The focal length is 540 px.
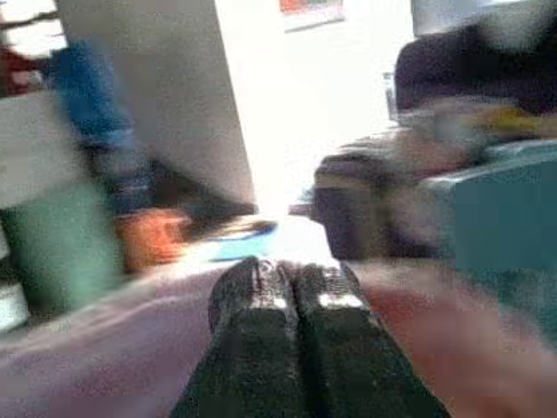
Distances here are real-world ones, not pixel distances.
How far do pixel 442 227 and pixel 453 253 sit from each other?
0.159 ft

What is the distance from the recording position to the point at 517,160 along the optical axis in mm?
924

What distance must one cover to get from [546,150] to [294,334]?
3.311ft

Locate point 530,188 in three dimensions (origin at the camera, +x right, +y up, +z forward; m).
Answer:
(0.409, 0.031, 0.919)

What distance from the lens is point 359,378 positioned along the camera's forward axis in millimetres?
64

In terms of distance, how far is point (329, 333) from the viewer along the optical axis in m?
0.073

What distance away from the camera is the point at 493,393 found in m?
0.119

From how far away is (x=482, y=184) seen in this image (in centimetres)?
91.7

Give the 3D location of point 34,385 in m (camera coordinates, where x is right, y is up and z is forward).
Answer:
(-0.058, -0.042, 0.123)

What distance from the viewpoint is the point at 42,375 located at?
0.409 feet

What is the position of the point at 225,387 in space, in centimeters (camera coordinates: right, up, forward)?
(-0.6, -2.0, 6.0)

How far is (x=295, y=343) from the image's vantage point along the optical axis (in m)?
0.071

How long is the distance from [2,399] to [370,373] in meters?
0.099

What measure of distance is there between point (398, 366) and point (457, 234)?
0.907 m

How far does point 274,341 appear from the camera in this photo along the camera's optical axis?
0.221 ft

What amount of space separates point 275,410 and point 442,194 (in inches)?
35.59

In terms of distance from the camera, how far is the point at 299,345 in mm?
72

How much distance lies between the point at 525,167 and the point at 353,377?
937mm
